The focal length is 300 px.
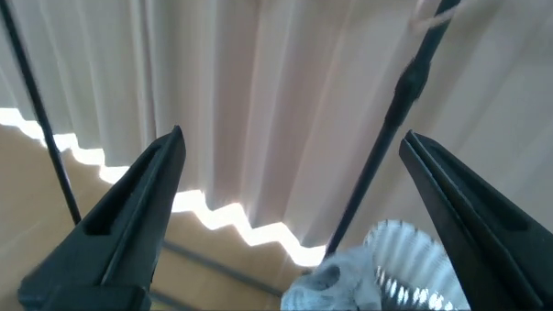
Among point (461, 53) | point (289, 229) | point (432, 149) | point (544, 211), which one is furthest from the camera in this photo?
point (289, 229)

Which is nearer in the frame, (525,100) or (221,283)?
(525,100)

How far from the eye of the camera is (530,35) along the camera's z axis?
559 mm

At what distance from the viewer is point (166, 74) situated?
31.78 inches

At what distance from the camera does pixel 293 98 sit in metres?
0.766

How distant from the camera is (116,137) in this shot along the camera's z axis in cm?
98.4

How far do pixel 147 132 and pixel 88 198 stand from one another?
0.293 m

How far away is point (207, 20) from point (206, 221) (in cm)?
62.4

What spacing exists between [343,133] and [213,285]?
562mm

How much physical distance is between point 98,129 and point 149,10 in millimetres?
535

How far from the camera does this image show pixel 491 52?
0.593 metres

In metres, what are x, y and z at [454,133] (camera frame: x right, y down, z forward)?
(0.427, -0.053, 0.712)

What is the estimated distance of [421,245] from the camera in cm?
62.3

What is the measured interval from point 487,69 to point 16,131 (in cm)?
153.1

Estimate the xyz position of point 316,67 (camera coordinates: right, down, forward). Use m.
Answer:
(0.095, -0.205, 0.695)

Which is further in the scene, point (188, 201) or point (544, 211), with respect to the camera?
point (188, 201)

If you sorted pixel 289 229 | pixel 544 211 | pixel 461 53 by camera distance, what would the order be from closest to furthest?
pixel 461 53, pixel 544 211, pixel 289 229

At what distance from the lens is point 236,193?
40.67 inches

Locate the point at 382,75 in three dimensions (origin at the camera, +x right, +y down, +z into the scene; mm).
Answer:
(243, -181, 676)

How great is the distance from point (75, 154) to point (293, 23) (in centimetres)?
93.5

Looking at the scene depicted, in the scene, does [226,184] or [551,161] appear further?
[226,184]

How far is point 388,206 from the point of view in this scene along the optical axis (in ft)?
2.899

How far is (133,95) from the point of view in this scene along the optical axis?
87.8 cm
